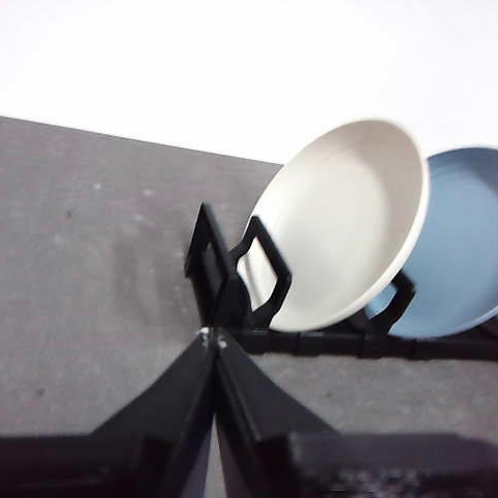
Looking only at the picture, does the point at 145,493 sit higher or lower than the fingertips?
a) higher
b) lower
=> b
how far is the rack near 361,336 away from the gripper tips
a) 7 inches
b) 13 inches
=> b
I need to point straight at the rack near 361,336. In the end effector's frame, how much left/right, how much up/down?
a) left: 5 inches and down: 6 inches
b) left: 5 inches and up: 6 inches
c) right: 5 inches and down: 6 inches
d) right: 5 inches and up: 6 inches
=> c
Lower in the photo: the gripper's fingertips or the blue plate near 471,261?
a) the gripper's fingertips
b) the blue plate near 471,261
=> a
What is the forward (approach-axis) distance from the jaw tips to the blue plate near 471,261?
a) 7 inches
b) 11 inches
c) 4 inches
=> b
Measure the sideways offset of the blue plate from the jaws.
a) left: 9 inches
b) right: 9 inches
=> b
